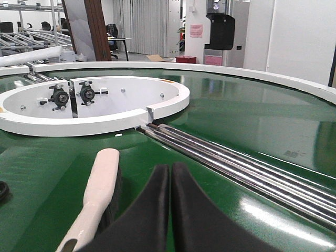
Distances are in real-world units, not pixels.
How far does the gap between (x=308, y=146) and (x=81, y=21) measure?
197.0cm

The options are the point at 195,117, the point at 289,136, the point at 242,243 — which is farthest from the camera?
the point at 195,117

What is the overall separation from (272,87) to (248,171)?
773 mm

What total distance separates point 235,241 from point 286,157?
1.742ft

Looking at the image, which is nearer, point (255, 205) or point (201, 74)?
point (255, 205)

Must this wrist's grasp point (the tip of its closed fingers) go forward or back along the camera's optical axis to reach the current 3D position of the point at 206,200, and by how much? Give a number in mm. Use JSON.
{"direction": "back", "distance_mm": 36}

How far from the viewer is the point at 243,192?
42.0 cm

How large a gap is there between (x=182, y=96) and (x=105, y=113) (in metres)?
0.463

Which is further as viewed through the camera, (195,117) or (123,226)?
(195,117)

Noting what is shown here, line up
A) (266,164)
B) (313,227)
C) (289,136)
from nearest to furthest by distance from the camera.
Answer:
(313,227) < (266,164) < (289,136)

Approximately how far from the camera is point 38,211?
1.242 feet

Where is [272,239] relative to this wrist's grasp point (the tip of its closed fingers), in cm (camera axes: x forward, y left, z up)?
(20.8, -13.1, -12.3)

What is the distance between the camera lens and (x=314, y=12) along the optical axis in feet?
9.991

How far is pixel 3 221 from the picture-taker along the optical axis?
358 millimetres

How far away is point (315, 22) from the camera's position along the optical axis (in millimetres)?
3071

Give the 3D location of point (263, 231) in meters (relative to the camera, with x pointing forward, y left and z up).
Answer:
(0.341, -0.124, -0.148)

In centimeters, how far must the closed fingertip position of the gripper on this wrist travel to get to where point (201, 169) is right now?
38.0

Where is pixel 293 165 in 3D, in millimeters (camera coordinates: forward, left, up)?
(506, -241, -92)

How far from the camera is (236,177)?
462mm

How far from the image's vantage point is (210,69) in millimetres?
1548

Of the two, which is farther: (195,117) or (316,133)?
(195,117)

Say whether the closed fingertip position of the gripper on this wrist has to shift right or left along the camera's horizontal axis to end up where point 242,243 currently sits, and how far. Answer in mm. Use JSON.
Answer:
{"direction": "right", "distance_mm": 17}

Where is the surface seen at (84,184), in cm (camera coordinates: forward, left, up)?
(44.4, 14.2, -11.4)

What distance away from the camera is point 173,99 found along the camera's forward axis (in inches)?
32.00

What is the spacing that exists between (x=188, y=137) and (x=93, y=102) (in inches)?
25.44

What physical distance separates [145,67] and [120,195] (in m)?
1.374

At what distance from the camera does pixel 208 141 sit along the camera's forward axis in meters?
0.617
